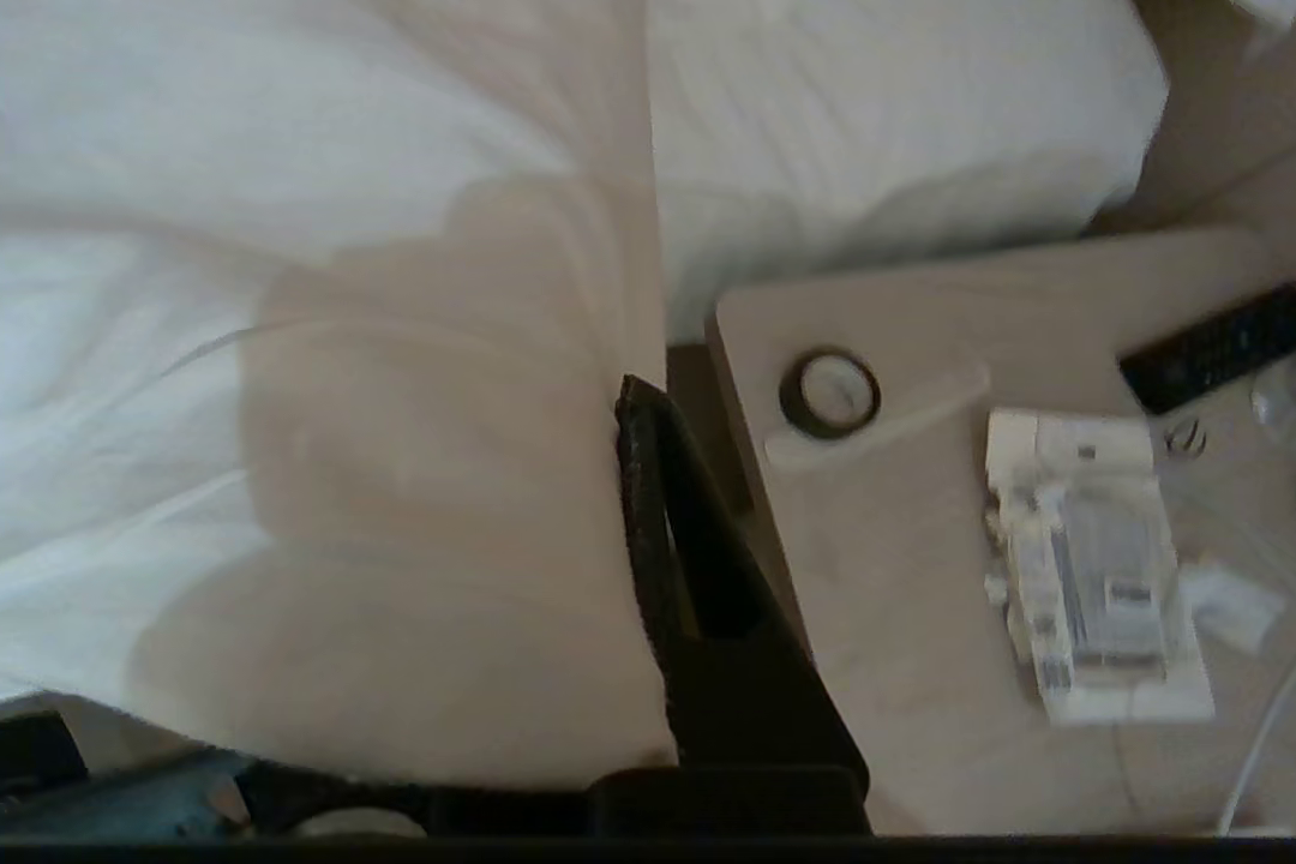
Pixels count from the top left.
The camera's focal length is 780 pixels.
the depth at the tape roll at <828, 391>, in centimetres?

46.0cm

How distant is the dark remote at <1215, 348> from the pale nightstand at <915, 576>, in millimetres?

301mm

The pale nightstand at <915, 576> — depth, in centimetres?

45.5cm

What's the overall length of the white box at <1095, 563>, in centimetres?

18.7cm

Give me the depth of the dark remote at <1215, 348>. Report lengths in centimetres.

53.6cm

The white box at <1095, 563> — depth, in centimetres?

45.9cm

